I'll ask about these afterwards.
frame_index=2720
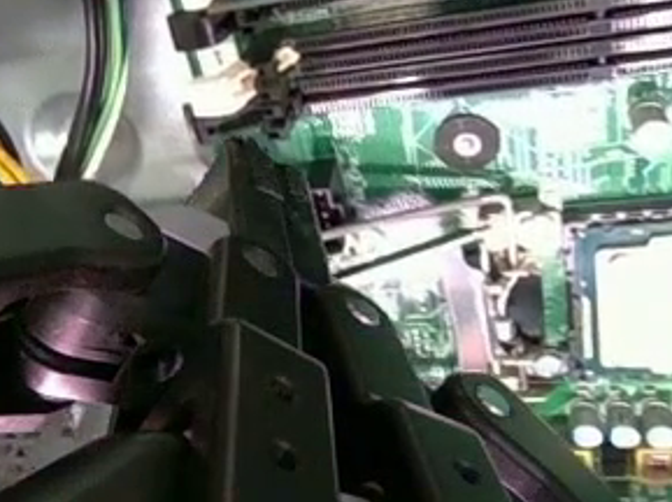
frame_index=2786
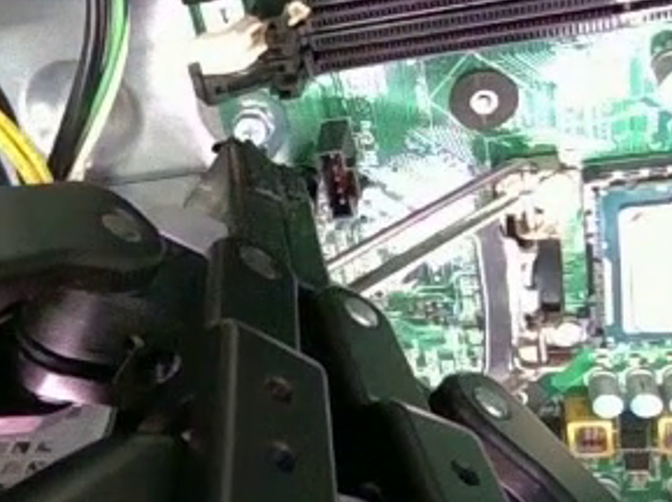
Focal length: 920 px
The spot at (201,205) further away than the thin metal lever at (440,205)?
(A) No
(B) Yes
(A) No
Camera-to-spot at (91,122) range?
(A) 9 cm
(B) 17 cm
(B) 17 cm
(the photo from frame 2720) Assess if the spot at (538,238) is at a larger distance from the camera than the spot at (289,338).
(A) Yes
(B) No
(A) Yes
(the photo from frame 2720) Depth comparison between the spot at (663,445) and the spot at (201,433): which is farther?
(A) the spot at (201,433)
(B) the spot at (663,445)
(B) the spot at (663,445)
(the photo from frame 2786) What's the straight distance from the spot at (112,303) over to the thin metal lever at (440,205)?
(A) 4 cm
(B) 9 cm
(B) 9 cm
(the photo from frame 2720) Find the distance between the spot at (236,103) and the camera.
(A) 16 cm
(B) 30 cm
(A) 16 cm
